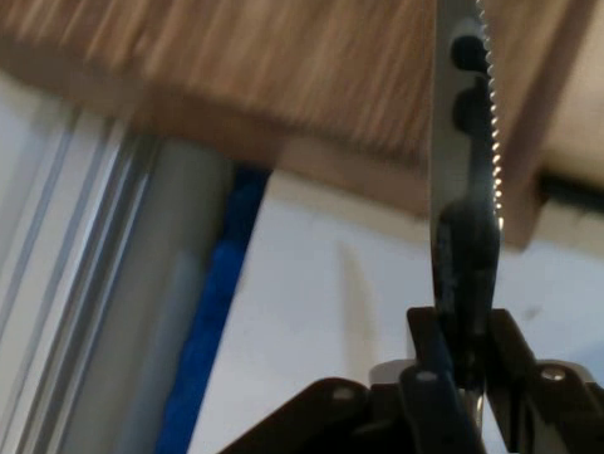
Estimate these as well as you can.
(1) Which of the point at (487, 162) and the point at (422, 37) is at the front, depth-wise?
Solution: The point at (487, 162).
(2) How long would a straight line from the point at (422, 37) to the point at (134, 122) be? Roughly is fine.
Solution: Roughly 0.25 m.
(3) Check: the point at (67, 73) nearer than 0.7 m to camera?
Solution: Yep.
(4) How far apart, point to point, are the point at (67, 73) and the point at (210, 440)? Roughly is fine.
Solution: Roughly 0.24 m.
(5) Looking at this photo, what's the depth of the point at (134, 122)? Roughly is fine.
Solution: Roughly 0.53 m.
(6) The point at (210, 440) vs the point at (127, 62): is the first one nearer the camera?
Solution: Nope.
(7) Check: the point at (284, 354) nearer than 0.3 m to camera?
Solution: Nope.
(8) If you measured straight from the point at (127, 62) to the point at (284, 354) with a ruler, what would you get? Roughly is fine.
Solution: Roughly 0.20 m.
